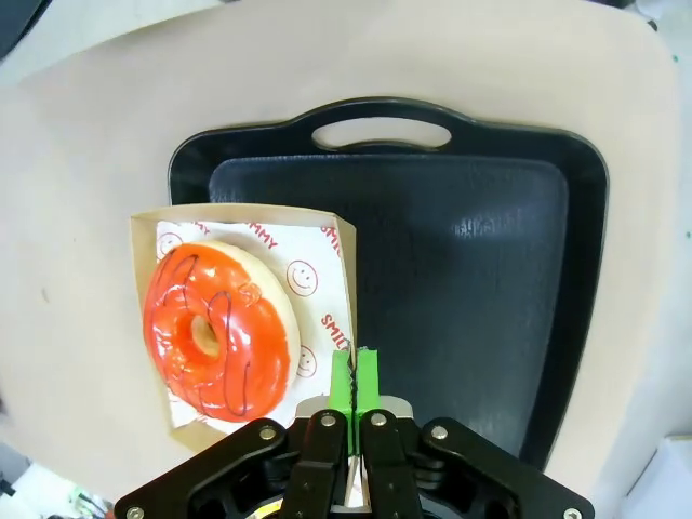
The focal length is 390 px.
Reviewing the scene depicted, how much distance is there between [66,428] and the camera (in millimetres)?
414

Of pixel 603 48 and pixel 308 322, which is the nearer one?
pixel 308 322

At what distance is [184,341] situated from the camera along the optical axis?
17.5cm

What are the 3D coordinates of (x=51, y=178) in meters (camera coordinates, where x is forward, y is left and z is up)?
(0.297, 0.287, 0.087)

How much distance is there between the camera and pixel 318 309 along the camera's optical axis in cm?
16.6

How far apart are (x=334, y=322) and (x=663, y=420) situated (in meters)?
1.72

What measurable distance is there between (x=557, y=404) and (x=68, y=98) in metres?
0.48

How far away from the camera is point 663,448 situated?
114.7cm

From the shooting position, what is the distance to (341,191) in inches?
9.94

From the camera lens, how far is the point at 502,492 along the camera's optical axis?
74mm

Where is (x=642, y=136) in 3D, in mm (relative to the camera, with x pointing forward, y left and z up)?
(207, -205, 92)

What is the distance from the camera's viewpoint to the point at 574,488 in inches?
11.93

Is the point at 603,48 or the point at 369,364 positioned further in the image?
the point at 603,48

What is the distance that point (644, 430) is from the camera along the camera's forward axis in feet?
3.81

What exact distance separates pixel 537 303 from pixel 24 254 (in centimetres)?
50.2

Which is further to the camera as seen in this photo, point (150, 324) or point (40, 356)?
point (40, 356)

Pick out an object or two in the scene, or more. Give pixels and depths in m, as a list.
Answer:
- red donut (222, 330): 0.160 m

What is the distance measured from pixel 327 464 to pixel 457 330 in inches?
7.92
